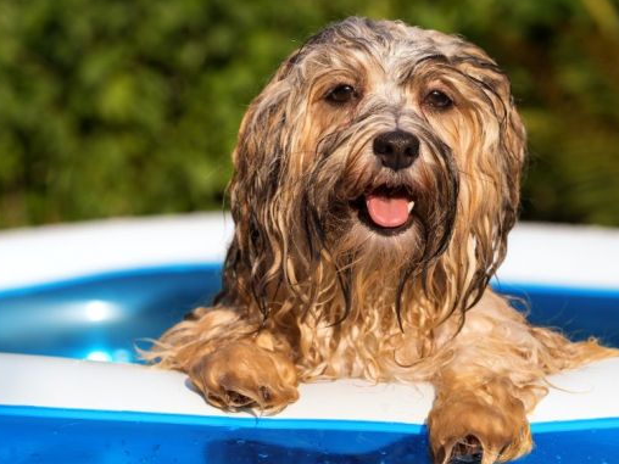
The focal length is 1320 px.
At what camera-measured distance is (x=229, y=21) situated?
8.30 metres

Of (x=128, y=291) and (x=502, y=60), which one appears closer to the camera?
(x=128, y=291)

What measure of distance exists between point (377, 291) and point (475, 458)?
0.68 meters

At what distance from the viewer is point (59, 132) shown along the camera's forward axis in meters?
8.45

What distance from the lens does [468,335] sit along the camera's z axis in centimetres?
376

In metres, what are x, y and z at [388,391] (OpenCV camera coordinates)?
(0.20, 0.41, 3.41)

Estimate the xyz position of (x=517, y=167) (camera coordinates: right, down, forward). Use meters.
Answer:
(0.59, -0.18, 3.72)

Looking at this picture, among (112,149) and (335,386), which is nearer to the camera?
(335,386)

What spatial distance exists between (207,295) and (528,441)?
2922 mm

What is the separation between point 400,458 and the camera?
331 centimetres

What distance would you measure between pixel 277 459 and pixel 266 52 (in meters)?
5.20

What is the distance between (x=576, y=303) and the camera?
18.7ft

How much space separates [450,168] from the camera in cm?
340

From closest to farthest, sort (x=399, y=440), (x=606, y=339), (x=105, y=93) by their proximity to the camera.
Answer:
(x=399, y=440), (x=606, y=339), (x=105, y=93)

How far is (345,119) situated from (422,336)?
0.68 metres

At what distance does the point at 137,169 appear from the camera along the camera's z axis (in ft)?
28.3

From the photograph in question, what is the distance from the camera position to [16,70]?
841 centimetres

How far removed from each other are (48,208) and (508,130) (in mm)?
5725

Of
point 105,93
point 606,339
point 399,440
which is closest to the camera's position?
point 399,440

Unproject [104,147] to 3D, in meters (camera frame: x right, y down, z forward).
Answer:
(-1.30, -0.53, 8.44)

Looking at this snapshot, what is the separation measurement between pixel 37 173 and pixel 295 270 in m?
5.54

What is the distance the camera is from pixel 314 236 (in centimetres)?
349

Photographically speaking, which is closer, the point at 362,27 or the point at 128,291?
the point at 362,27
